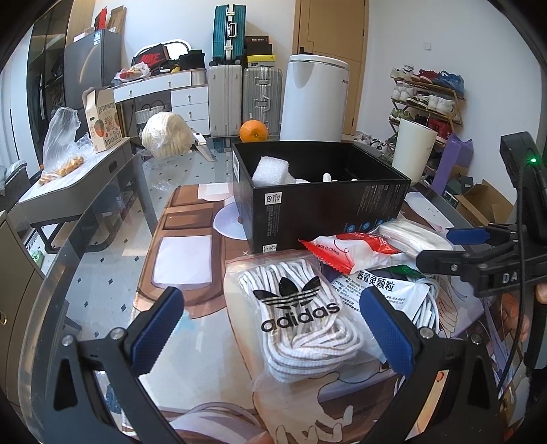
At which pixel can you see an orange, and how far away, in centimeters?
(253, 132), 41.5 centimeters

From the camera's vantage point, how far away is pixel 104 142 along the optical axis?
2.422 feet

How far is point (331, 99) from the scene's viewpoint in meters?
0.353

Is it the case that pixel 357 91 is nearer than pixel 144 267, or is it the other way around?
pixel 144 267

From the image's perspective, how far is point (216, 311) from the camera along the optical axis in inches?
5.80

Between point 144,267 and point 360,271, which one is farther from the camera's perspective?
point 144,267

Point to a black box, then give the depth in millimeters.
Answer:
(325, 202), 173 millimeters

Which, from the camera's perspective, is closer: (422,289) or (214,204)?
(422,289)

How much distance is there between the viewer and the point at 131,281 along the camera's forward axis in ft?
0.527

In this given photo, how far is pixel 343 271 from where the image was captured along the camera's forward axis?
0.142 metres

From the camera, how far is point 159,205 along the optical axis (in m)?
0.259

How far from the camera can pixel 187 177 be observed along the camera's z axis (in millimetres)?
322

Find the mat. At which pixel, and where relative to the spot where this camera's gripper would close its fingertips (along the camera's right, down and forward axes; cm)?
(191, 219), offset (-9.4, -4.4, 10.3)

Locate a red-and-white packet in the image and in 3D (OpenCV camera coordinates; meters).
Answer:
(352, 249), at (0.060, 0.017, 0.149)

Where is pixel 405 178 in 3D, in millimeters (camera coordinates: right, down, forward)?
(146, -53, 193)

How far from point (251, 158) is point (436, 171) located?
156.6 centimetres

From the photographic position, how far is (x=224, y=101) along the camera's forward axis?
5.160ft

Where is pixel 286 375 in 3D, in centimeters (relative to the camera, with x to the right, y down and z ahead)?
(0.7, 7.6, 8.8)

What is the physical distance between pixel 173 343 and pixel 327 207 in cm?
16.6

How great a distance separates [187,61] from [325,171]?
6.155 ft
